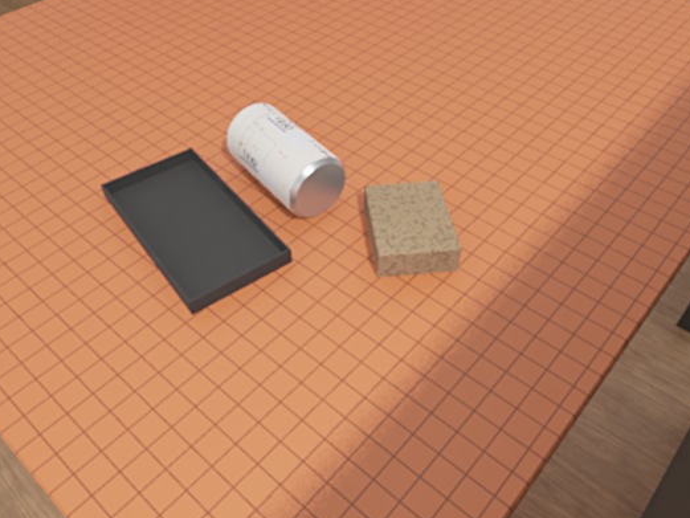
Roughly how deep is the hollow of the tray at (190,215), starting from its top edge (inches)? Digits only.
0.6
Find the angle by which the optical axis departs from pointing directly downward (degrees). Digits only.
43
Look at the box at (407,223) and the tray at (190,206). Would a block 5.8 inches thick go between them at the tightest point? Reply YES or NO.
NO.
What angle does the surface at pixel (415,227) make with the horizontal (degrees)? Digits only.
0
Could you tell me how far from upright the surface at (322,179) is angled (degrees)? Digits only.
0
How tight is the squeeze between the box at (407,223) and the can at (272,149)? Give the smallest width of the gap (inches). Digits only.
0.7
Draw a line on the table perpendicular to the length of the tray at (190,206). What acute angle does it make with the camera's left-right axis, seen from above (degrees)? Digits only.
38
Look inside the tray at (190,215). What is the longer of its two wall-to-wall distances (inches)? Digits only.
7.3
